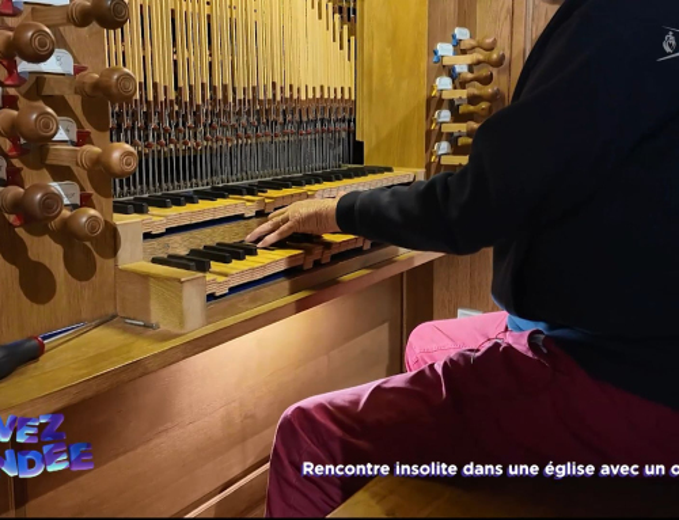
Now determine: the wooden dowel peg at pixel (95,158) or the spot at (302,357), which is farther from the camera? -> spot at (302,357)
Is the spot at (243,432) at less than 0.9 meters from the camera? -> nope
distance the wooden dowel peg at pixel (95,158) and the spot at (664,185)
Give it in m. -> 0.58
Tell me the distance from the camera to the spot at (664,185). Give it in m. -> 1.18
